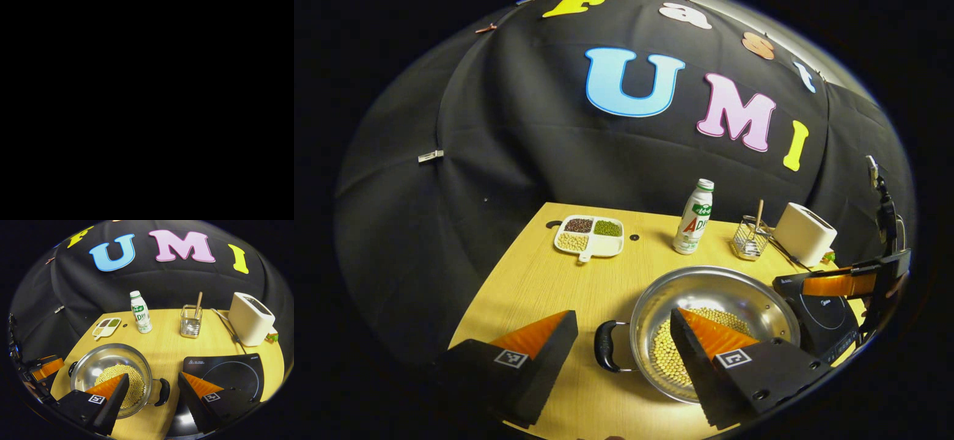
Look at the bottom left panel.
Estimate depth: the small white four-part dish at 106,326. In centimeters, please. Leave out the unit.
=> 52.6
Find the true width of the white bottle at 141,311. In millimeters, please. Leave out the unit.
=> 62
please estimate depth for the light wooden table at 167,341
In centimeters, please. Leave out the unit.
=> 38.5
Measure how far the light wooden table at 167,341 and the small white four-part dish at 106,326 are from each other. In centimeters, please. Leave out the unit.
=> 35.9
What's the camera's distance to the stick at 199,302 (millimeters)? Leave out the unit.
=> 358
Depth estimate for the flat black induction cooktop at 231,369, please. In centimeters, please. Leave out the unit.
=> 18.6
